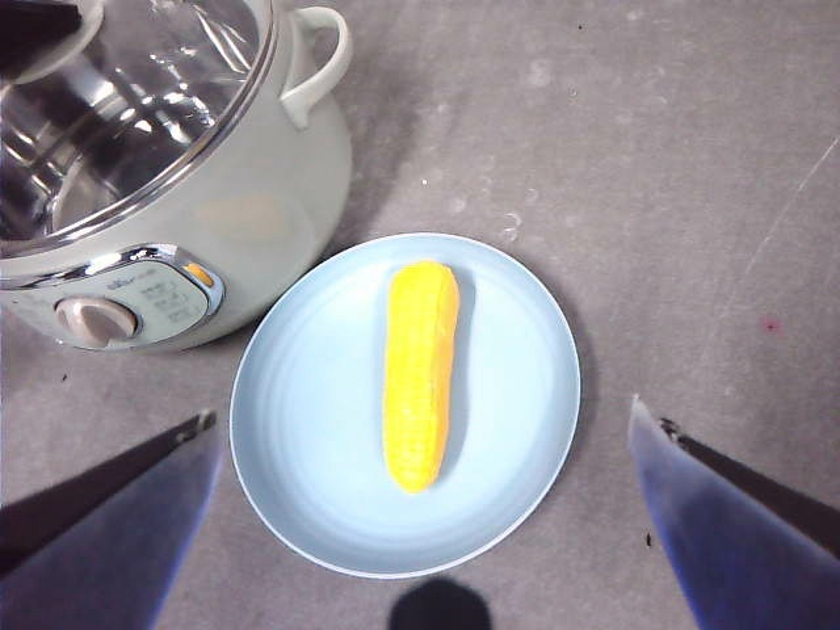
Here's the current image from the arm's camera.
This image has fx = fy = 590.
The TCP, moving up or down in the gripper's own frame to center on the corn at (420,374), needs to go 7 centimeters down.
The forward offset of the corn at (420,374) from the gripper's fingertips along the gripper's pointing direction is 16 centimeters.
